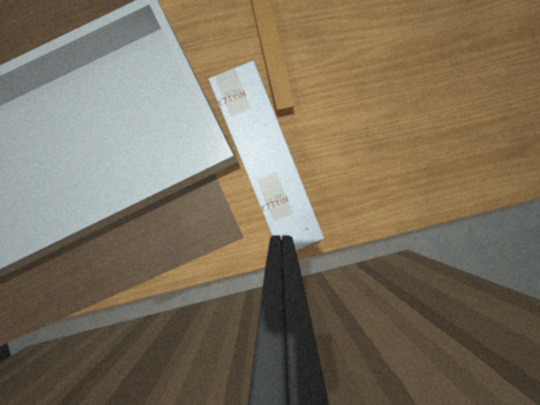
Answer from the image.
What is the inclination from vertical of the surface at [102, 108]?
90 degrees.

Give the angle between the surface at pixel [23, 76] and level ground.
90 degrees.

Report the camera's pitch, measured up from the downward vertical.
2 degrees.

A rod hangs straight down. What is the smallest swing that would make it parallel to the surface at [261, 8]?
90 degrees.

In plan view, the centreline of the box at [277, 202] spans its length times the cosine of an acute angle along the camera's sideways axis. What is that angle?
68 degrees.

